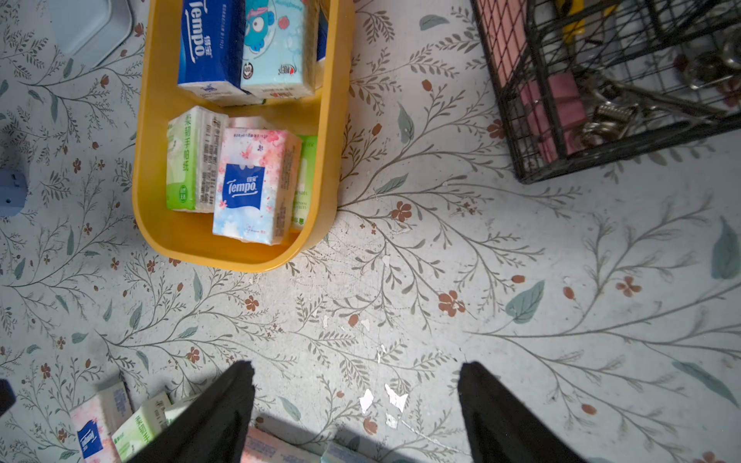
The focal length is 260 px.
| fingertips to the green packet at (194, 130) along approach axis (inches) | 5.5 |
| claw alignment to the green packet at (194, 130) (inches; count right and up as positive) | -4.9, 2.4 |
